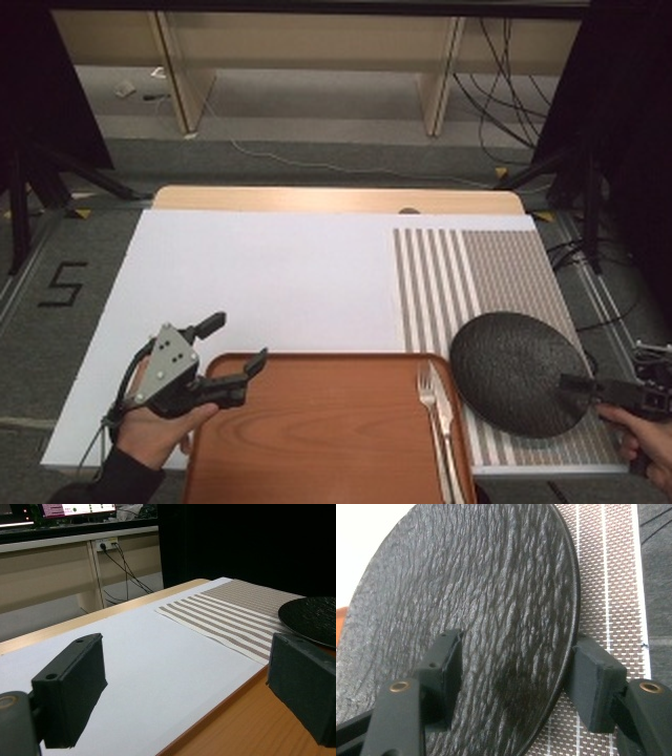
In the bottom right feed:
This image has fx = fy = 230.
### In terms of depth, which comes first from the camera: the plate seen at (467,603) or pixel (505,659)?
pixel (505,659)

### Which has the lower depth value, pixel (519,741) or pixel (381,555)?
pixel (519,741)

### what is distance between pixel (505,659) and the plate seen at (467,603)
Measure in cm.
4.8

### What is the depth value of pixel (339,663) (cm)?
18.6

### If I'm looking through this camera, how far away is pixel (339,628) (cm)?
24.8

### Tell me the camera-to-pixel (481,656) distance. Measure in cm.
12.3

